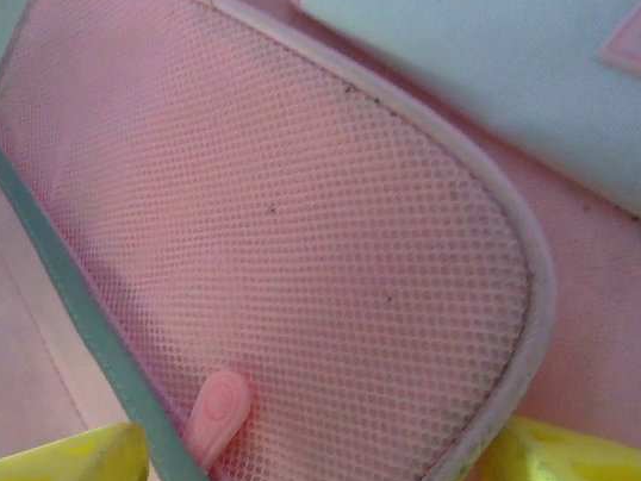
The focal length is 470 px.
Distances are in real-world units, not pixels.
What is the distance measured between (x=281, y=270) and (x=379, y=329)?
0.027 metres

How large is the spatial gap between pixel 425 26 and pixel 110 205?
0.104 meters

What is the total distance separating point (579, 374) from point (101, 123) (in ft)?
0.498

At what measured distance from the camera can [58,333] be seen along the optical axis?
0.452 feet

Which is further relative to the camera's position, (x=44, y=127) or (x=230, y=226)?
(x=44, y=127)

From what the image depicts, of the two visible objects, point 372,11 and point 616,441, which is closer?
point 616,441

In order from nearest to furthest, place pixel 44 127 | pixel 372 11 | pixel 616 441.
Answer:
1. pixel 616 441
2. pixel 372 11
3. pixel 44 127

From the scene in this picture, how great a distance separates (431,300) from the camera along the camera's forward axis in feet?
0.301

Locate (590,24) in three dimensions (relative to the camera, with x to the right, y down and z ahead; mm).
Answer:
(55, -44, 98)

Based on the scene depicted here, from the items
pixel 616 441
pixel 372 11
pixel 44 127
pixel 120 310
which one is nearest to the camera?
pixel 616 441

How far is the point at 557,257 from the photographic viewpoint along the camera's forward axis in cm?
9.6

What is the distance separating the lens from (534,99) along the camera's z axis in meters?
0.099

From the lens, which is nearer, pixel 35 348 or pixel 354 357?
pixel 354 357

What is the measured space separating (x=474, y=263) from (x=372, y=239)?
0.071 ft

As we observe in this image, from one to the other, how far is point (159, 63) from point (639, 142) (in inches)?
4.92

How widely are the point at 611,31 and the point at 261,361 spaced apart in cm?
10.2

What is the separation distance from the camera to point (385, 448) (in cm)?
9.1

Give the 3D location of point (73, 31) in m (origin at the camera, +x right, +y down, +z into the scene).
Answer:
(-0.089, -0.076, 0.165)

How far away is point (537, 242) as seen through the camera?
3.42 inches

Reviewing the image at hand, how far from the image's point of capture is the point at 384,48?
113mm

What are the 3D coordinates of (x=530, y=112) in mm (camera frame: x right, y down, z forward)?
(44, -27, 99)

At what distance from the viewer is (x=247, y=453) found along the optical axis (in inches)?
4.16

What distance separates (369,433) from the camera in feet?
0.306
